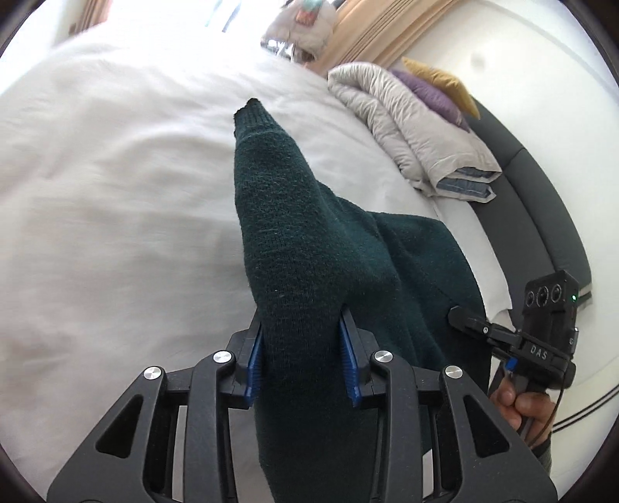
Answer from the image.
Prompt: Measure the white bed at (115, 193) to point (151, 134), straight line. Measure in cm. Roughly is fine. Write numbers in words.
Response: Twelve centimetres.

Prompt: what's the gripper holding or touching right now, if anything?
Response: It's holding a dark green piece of fabric that looks like a garment.

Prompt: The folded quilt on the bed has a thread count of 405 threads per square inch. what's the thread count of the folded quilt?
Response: 405 threads per square inch

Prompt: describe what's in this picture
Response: A wrist-camera view of a black gripper with a dark green cloth item between its jaws over a bed with a white sheet, with a folded quilt and pillows near a dark headboard and a hand holding another black gripper device on the right.

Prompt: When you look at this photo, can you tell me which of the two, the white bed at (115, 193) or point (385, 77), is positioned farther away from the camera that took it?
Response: Point (385, 77).

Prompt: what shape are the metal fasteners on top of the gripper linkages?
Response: They're round.

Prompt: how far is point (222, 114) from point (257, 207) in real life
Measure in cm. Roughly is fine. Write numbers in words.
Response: Thirty-eight centimetres.

